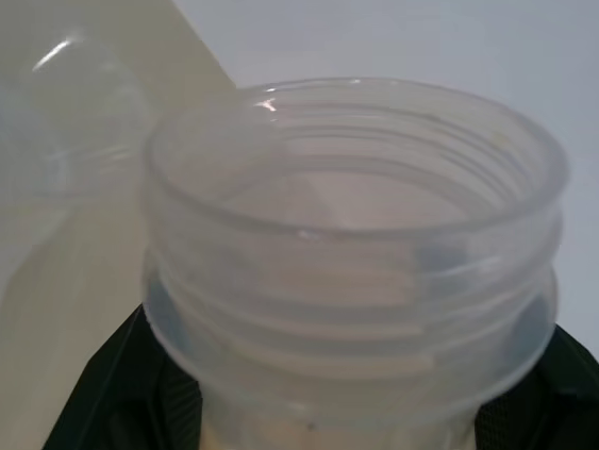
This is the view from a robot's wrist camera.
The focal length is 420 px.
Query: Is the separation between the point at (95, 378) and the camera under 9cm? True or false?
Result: true
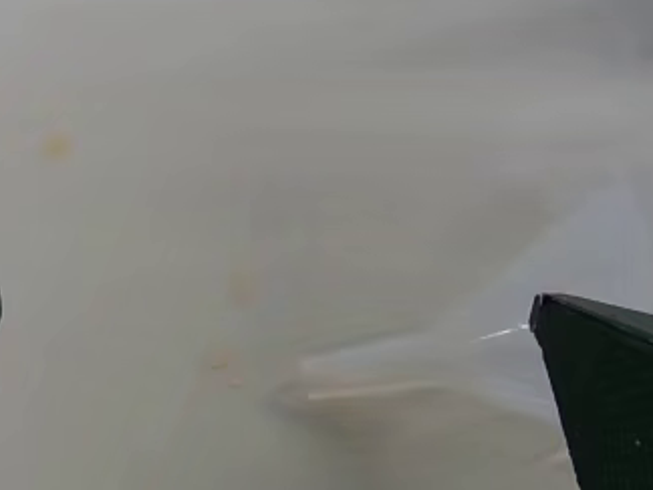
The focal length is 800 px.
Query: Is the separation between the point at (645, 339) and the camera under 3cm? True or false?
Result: false
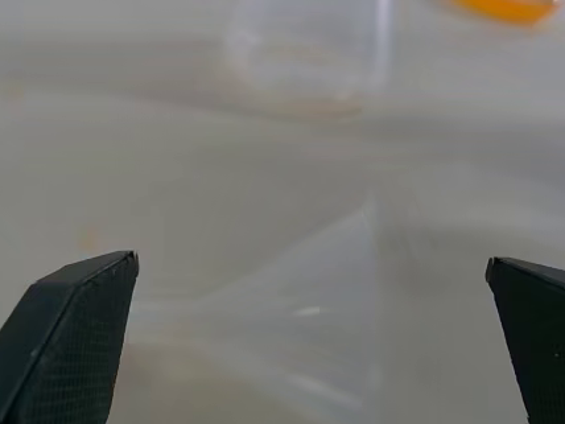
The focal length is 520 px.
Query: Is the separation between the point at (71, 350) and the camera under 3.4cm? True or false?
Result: false
